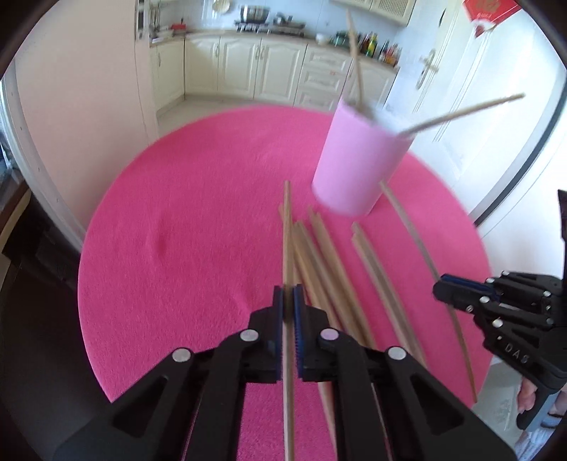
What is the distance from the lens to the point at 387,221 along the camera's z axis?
238 mm

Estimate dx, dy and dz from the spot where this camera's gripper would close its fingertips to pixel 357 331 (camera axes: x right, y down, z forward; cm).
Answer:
(5.9, 4.1, 2.8)

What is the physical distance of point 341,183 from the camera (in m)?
0.205

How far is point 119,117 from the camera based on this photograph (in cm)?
24.4

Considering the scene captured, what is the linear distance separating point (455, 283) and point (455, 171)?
1.790 ft

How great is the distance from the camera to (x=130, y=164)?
0.224 m

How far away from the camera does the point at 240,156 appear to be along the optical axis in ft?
0.848

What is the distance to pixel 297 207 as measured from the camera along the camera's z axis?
0.738 feet

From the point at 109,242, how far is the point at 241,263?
0.447 ft

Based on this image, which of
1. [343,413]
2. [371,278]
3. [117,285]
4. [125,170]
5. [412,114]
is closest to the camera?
[343,413]

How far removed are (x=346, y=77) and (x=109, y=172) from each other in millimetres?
1943

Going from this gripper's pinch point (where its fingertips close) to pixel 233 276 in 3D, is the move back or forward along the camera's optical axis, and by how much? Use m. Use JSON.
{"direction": "forward", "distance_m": 0.040}

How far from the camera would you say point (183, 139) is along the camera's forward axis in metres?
0.267

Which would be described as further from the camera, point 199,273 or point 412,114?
point 412,114

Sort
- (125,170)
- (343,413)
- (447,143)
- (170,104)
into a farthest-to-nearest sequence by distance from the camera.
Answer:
1. (170,104)
2. (447,143)
3. (125,170)
4. (343,413)

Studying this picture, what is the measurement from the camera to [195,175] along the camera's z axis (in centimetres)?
22.9

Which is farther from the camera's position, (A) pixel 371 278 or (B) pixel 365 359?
(A) pixel 371 278

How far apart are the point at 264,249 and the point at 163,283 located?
0.091 meters

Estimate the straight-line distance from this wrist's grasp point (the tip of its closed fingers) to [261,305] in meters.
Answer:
0.039

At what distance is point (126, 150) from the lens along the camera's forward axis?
0.297 m

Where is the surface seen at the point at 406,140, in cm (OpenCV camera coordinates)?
(10.0, -7.9, 14.7)

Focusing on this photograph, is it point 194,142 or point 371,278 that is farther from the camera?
point 194,142

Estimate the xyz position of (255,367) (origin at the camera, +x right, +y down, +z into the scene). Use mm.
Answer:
(-10, 45, 65)

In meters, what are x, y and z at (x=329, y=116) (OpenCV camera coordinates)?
(0.087, -0.241, 0.383)

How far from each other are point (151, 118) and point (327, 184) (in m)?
0.383

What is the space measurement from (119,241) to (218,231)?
0.333ft

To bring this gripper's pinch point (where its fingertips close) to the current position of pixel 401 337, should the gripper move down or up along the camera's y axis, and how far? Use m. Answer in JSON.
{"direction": "down", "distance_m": 0.054}
